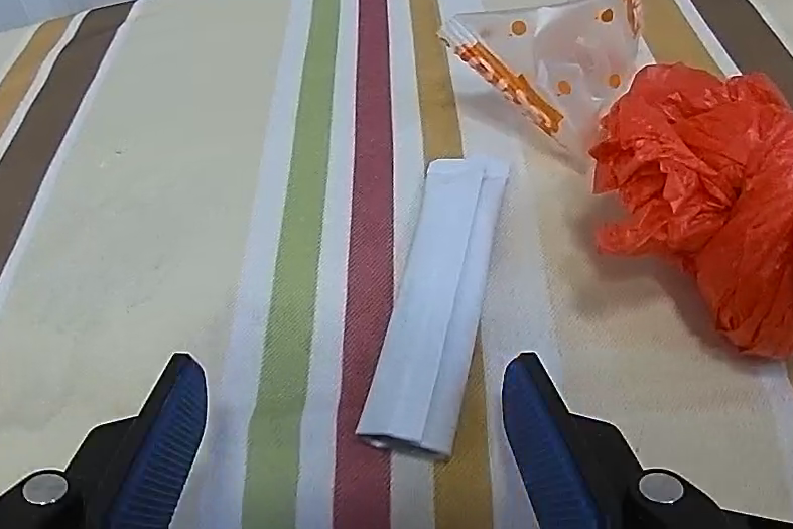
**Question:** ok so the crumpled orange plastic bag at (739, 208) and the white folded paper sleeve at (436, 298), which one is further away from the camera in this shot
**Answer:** the white folded paper sleeve

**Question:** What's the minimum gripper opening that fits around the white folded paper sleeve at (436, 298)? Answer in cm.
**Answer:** about 2.0 centimeters

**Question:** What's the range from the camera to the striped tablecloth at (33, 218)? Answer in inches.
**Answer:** about 7.8 inches

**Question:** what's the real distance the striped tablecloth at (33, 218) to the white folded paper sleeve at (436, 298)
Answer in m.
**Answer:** about 0.144 meters

